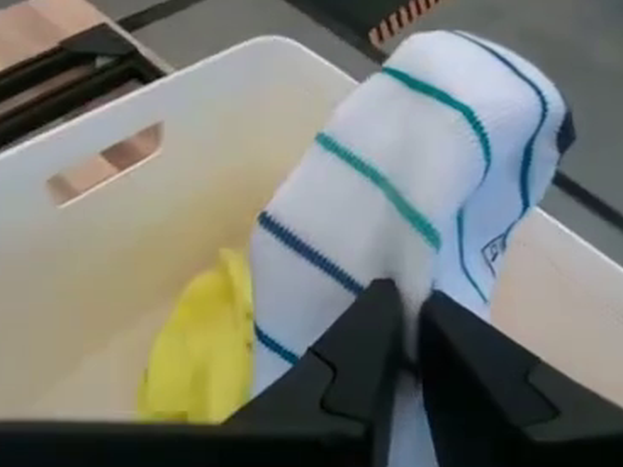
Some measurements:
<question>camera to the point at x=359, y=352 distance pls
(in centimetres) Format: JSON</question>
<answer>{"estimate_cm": 7.5}</answer>
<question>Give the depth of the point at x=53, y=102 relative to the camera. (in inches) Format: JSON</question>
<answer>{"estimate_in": 22.9}</answer>
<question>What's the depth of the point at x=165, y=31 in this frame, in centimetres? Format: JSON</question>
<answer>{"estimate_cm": 169.9}</answer>
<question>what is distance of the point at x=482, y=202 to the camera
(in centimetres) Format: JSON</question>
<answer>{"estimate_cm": 11.8}</answer>
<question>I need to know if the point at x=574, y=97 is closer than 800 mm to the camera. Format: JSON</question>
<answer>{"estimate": false}</answer>
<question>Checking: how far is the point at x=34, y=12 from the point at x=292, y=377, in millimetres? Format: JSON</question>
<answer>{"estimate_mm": 740}</answer>
